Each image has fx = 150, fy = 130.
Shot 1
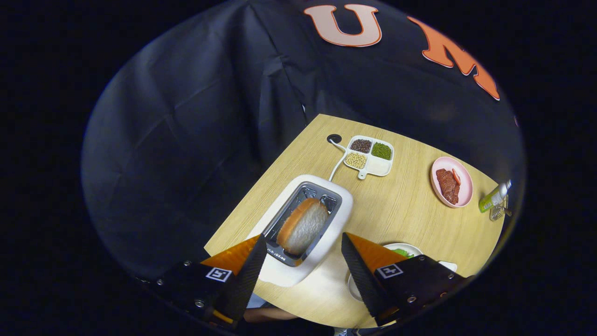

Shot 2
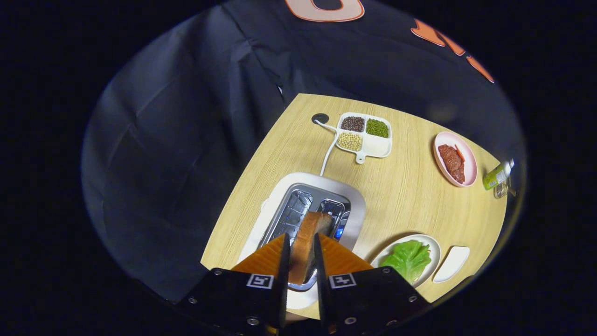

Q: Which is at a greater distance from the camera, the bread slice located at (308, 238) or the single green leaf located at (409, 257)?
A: The single green leaf.
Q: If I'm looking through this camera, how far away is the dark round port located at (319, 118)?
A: 46.6 centimeters.
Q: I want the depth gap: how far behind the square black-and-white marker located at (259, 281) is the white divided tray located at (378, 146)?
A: 30.2 centimeters.
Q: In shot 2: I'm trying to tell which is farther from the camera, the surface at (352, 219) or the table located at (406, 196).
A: The table located at (406, 196).
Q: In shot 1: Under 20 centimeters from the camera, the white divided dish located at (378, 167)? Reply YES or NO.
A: NO.
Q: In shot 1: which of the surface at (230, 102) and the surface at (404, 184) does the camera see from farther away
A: The surface at (230, 102).
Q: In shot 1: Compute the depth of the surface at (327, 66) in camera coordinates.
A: 54.5 centimeters.
